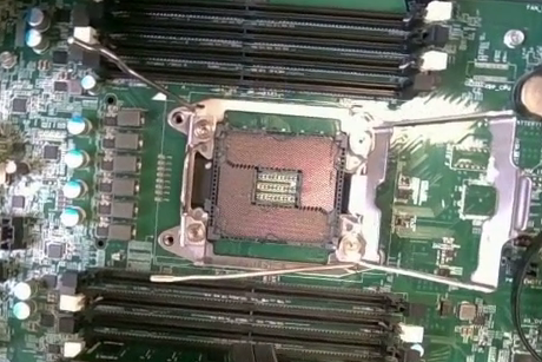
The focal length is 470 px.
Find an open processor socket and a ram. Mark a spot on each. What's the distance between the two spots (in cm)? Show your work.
Open processor socket: at (272, 188), depth ≈ 21.1 cm
Ram: at (160, 349), depth ≈ 21.0 cm
Difference across the image ≈ 8.9 cm
Depth difference = 21.1 − 21.0 = 0.1 cm
Distance = √(difference across the image² + depth difference²) = √(8.9² + 0.1²) = 8.9 cm
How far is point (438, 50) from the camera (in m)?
0.193
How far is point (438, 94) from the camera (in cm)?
20.6
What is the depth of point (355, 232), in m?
0.207
